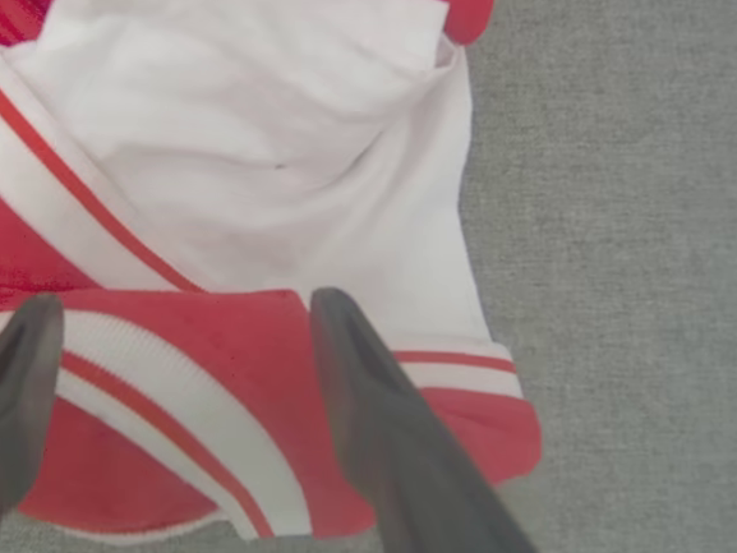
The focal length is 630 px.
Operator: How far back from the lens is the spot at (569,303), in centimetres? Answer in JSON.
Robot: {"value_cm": 19.2}
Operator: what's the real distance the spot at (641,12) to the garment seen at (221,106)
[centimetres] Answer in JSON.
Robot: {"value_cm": 14.4}
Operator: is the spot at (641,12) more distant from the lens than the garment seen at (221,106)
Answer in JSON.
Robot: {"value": true}
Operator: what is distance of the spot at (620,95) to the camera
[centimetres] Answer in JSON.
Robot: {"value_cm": 20.7}
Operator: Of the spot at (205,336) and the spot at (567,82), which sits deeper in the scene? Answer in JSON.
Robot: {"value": "spot at (567,82)"}
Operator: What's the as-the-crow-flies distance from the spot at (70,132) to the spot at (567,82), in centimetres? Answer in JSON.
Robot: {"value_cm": 14.7}
